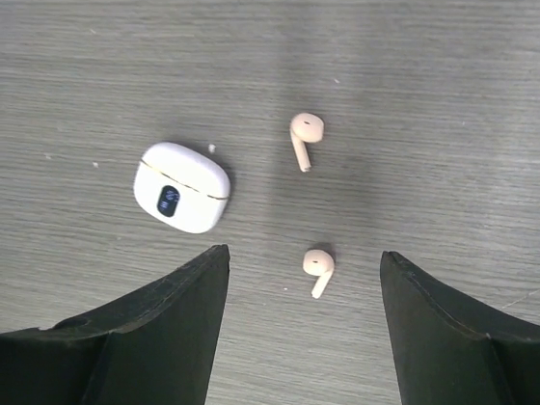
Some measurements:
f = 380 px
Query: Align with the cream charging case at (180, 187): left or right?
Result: left
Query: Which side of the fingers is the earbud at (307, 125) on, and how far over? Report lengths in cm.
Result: right: 0.1 cm
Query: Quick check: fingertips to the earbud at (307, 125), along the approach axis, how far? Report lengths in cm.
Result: 8.1 cm
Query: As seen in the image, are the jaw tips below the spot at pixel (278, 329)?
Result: no
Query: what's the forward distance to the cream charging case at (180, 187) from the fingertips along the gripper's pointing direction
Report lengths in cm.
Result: 6.2 cm
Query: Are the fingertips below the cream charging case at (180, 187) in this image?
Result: yes
